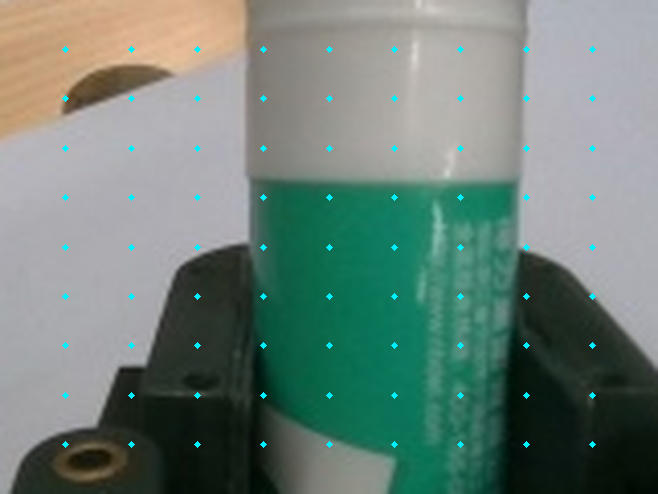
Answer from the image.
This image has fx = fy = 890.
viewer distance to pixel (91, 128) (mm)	281
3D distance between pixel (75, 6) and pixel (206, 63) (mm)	83
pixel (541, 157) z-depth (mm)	302
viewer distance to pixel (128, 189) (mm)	266
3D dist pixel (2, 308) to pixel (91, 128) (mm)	75
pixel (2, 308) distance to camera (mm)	230
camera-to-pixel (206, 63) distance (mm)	312
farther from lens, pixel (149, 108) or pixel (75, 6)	pixel (75, 6)
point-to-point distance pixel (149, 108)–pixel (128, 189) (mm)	39
